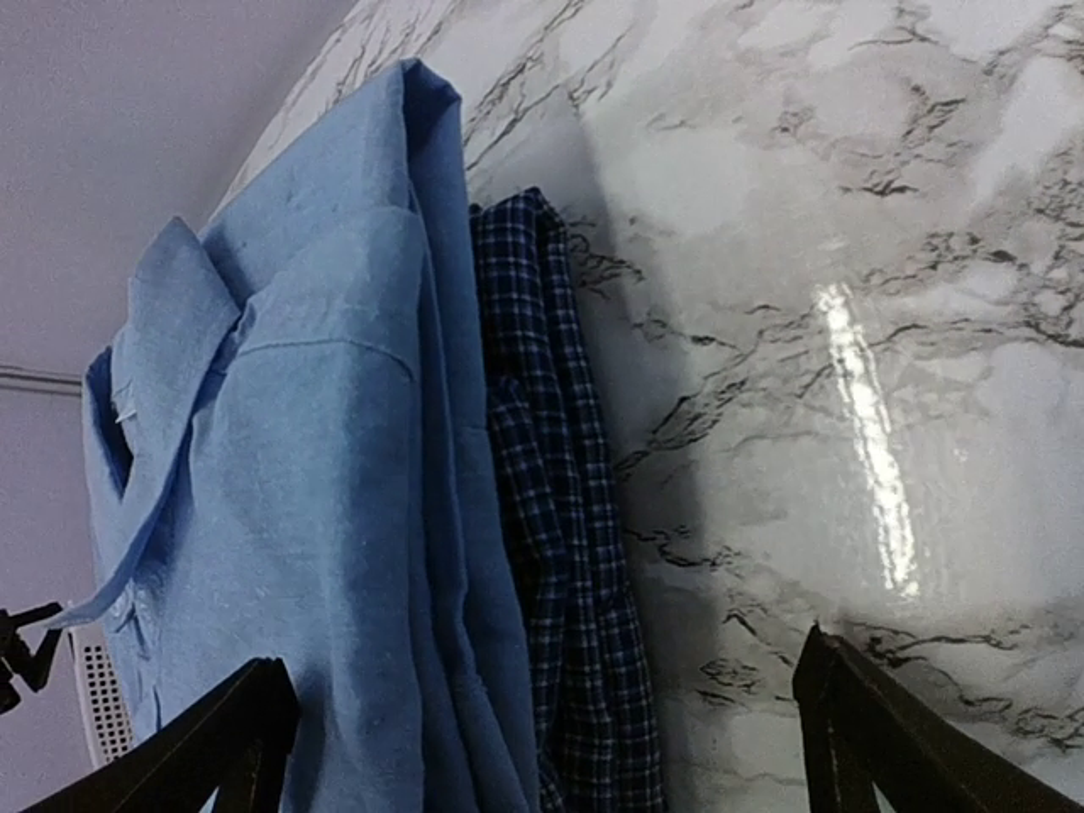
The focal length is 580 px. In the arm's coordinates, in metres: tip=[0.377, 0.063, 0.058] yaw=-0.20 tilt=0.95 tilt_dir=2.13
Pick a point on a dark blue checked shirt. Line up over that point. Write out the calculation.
Dark blue checked shirt: pixel (597, 729)
Where the gripper would land: (534, 697)
Error right in the picture ≈ -0.004 m
Error up in the picture ≈ -0.015 m
Picture right, in the arm's axes = (cos(yaw), sin(yaw)) = (cos(-0.20), sin(-0.20)) = (0.980, -0.199)
Picture up, in the arm's axes = (-sin(yaw), cos(yaw)) = (0.199, 0.980)
Move = error right × picture right + error up × picture up = -0.004 × (0.980, -0.199) + (-0.015) × (0.199, 0.980) = (-0.007, -0.014) m
New position = tip + move = (0.377, 0.063) + (-0.007, -0.014) = (0.370, 0.049) m
Distance to move = √((-0.007)² + (-0.014)²) = 0.016 m
Lined up before the move (within 0.02 m)? 0.016 < 0.02, so yes
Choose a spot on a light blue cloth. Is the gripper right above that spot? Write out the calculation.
Light blue cloth: pixel (298, 515)
Where the gripper would land: (534, 697)
Error right in the picture ≈ -0.024 m
Error up in the picture ≈ 0.033 m
Picture right, in the arm's axes = (cos(yaw), sin(yaw)) = (cos(-0.20), sin(-0.20)) = (0.980, -0.199)
Picture up, in the arm's axes = (-sin(yaw), cos(yaw)) = (0.199, 0.980)
Move = error right × picture right + error up × picture up = -0.024 × (0.980, -0.199) + 0.033 × (0.199, 0.980) = (-0.017, 0.037) m
New position = tip + move = (0.377, 0.063) + (-0.017, 0.037) = (0.360, 0.100) m
Distance to move = √((-0.017)² + 0.037²) = 0.041 m
Lined up (within 0.02 m)? 0.041 ≥ 0.02, so no
